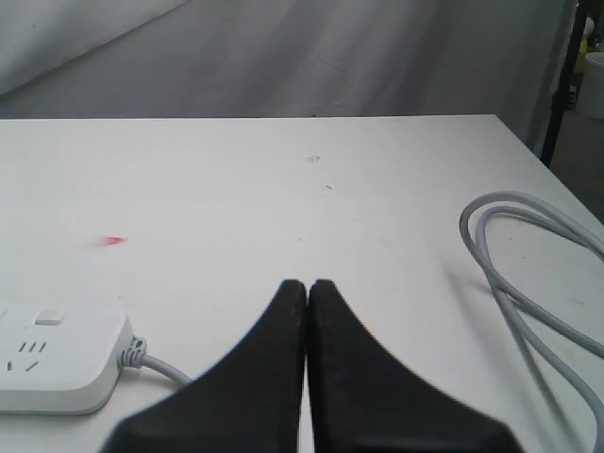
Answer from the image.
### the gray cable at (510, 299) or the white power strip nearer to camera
white power strip

